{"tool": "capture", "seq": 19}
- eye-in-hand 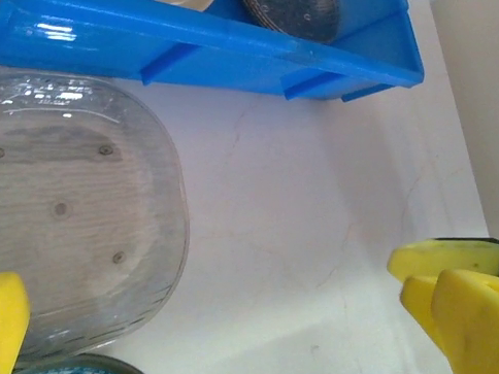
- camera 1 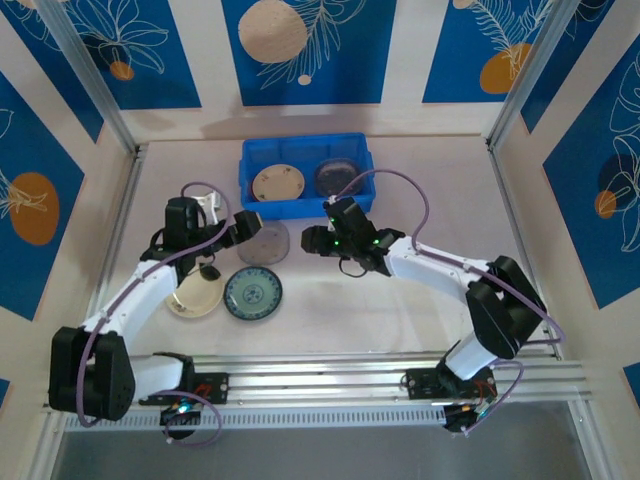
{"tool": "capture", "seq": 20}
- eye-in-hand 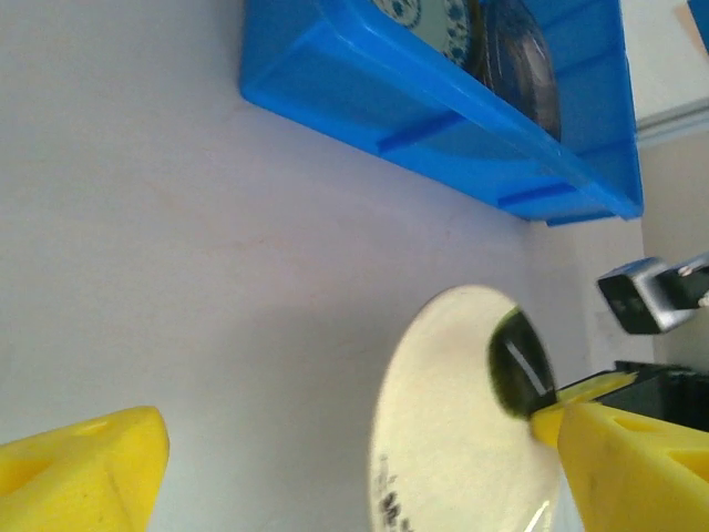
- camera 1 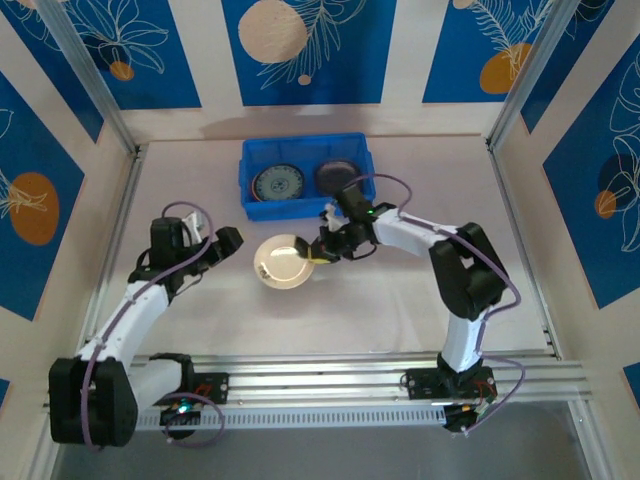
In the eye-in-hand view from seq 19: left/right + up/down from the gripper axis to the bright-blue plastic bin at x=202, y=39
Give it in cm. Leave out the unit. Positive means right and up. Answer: -1.2, 3.0
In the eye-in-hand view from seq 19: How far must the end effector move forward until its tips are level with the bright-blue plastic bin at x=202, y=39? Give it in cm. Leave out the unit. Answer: 13.4
